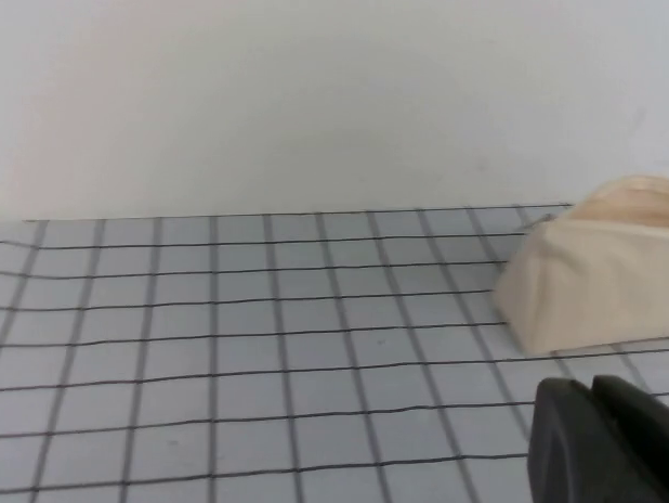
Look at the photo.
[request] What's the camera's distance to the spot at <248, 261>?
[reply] 526 millimeters.
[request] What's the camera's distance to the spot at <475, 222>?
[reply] 603 millimeters.
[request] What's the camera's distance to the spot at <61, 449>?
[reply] 369 millimeters.
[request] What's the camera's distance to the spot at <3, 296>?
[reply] 473 millimeters.
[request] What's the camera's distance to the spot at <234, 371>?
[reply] 427 millimeters.
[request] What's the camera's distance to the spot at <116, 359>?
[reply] 430 millimeters.
